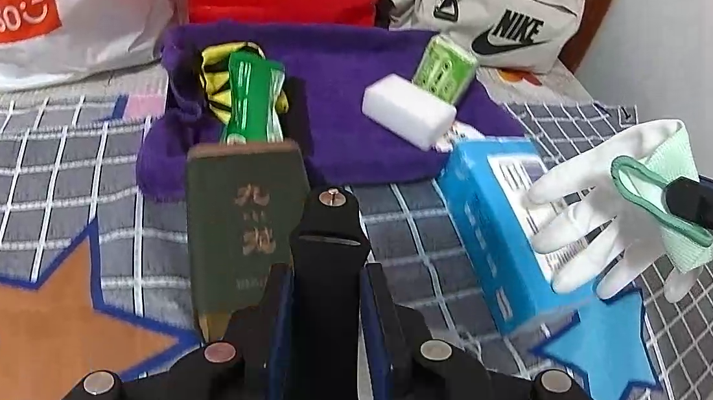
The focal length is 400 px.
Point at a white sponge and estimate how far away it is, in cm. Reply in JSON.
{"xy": [415, 115], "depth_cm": 35.9}
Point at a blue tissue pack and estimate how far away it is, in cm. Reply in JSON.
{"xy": [487, 177], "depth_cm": 29.2}
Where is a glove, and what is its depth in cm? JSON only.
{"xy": [631, 235], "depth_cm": 17.0}
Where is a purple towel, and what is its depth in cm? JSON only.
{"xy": [336, 59], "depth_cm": 45.8}
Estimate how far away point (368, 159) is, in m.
0.31
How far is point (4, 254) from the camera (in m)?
0.23
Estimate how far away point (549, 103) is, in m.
0.51
